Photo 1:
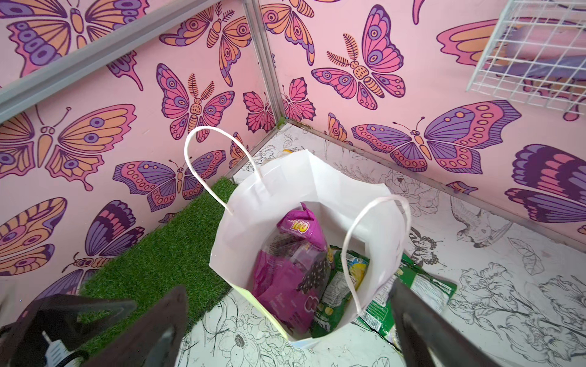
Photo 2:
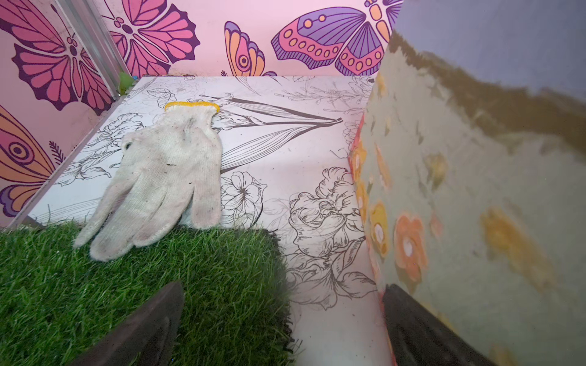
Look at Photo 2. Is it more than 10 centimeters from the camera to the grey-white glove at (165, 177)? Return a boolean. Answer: true
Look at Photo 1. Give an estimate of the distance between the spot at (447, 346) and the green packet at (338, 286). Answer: 33.2 centimeters
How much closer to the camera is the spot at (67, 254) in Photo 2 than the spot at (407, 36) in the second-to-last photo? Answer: 21.7 centimeters
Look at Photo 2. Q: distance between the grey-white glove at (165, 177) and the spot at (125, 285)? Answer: 10.0 centimeters
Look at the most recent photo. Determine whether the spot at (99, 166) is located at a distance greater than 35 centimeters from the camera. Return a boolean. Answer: false
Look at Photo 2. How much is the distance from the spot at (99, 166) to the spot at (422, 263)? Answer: 31.6 centimeters
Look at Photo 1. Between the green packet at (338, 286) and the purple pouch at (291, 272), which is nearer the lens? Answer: the purple pouch
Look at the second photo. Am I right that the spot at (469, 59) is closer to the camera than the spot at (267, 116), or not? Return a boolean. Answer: true
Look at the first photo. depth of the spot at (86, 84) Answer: 38.6 centimeters
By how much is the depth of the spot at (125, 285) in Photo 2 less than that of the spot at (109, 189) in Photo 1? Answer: 33.2 centimeters
